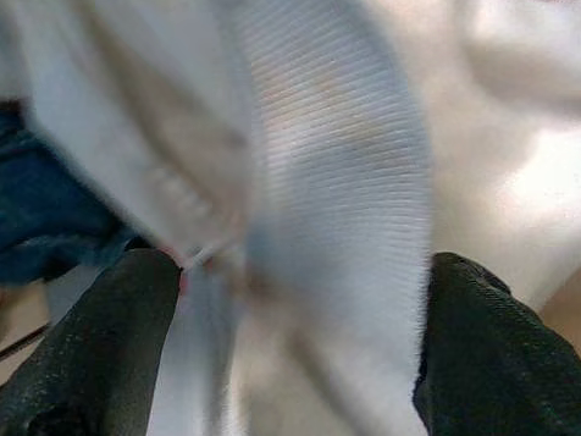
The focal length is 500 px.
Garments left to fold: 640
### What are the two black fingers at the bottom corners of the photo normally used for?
They are used for gripping and holding things.

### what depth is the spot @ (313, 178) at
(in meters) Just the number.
0.087

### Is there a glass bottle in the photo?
No, there isn't.

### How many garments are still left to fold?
640 garments

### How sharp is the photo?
The photo is rather blurry, with much of the fabric out of focus.

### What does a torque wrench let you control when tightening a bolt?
The amount of torque applied

